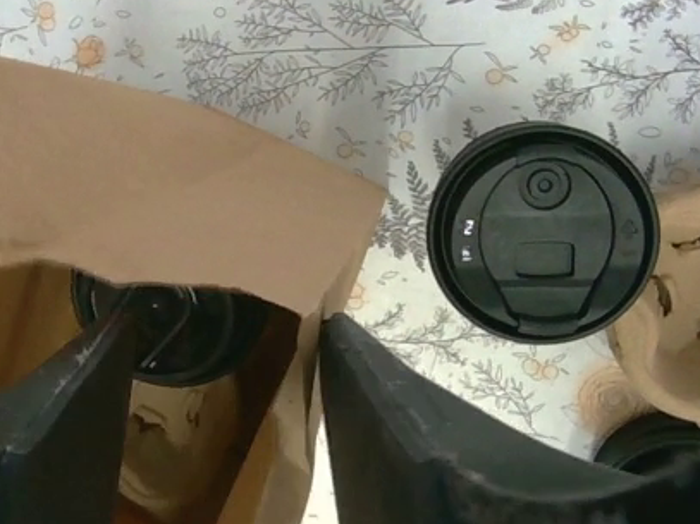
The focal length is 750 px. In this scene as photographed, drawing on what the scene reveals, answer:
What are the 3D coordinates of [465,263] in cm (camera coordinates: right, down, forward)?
(4.4, 0.0, 30.6)

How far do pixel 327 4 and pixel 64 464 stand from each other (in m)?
0.37

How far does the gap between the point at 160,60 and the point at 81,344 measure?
1.123ft

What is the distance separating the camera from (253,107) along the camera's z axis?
42.5 cm

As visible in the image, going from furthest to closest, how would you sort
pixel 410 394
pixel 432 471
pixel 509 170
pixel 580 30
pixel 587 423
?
pixel 587 423
pixel 580 30
pixel 509 170
pixel 410 394
pixel 432 471

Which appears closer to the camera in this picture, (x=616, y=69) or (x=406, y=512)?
(x=406, y=512)

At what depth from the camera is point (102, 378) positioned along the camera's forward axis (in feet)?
0.35

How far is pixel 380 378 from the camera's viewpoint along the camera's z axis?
0.349 feet

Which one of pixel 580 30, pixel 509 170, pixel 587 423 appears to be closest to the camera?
pixel 509 170

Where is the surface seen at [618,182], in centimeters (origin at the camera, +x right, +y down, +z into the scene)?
(9.9, -3.0, 29.9)

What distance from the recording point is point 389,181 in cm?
42.5

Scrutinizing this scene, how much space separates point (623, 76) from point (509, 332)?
174mm

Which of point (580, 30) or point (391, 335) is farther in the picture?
point (391, 335)

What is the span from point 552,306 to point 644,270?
39 millimetres

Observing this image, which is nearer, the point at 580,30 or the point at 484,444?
the point at 484,444

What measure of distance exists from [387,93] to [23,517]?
1.228 ft

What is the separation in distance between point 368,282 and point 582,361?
12.2 centimetres

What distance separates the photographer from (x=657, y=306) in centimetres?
38.6

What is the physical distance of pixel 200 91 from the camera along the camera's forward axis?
0.43 meters

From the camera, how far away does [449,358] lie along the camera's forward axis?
43.9 centimetres

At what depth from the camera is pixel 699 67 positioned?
406mm

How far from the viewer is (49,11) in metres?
0.42

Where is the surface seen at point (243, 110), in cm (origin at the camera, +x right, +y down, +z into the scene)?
(-6.2, -8.8, 42.5)
